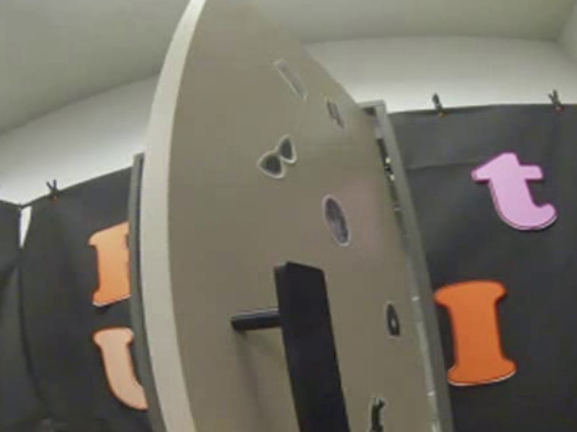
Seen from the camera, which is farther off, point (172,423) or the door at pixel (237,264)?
When point (172,423) and the door at pixel (237,264) are compared by camera distance, the farther is the door at pixel (237,264).

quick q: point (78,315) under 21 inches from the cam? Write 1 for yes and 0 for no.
0

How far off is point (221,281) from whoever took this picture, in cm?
The camera is separated from point (221,281) by 17.0 centimeters.

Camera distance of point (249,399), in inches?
The distance from the camera to point (249,399) is 6.1 inches.

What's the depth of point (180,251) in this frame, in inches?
In camera coordinates, point (180,251) has a depth of 6.1 inches.

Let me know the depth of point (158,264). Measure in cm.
Point (158,264) sits 15.0 centimeters from the camera.

